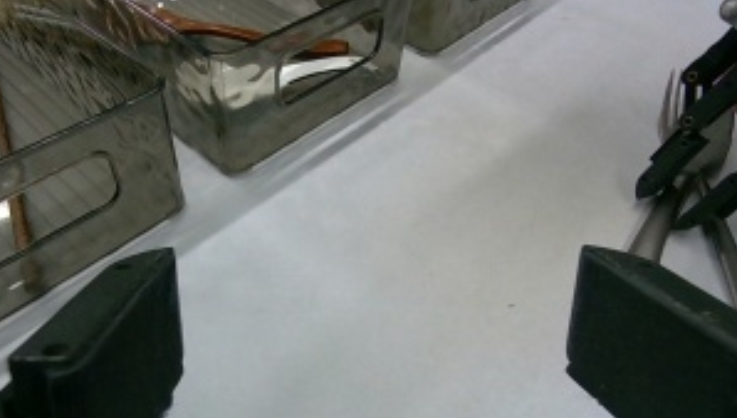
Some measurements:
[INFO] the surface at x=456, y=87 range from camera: 37.8 centimetres
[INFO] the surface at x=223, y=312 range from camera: 23.7 centimetres
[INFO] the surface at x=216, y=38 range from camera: 37.7 centimetres
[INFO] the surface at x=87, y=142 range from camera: 20.6 centimetres
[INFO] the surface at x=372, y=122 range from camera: 34.2 centimetres
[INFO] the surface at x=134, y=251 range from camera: 25.4 centimetres
